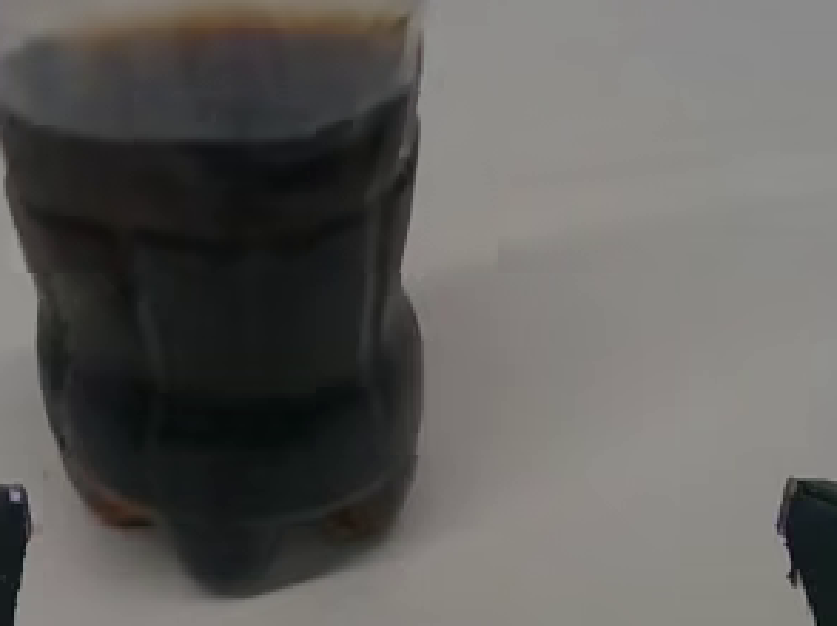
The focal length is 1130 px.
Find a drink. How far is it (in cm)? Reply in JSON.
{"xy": [212, 166], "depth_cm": 13.7}
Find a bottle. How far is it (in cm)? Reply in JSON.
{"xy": [160, 41], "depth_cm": 13.2}
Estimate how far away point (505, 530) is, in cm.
18.1
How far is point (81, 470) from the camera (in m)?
0.175
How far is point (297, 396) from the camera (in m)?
0.159
